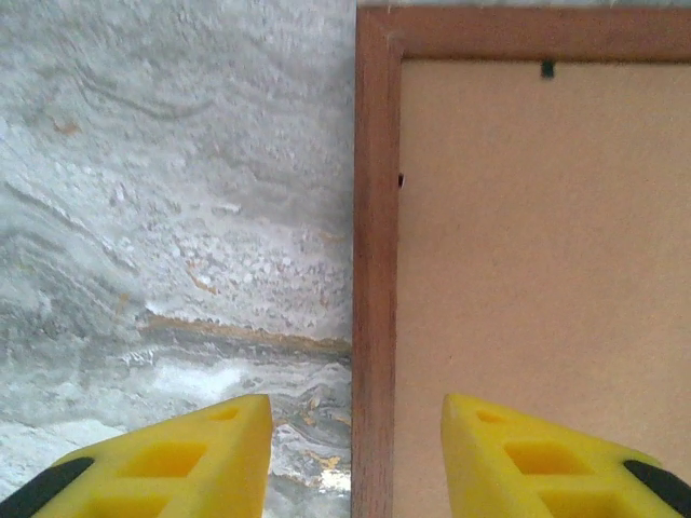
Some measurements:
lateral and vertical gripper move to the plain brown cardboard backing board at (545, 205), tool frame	Right: 0.071 metres, then up: 0.022 metres
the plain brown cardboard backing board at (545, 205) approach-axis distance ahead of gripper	0.083 metres
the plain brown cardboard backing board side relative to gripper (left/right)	Right
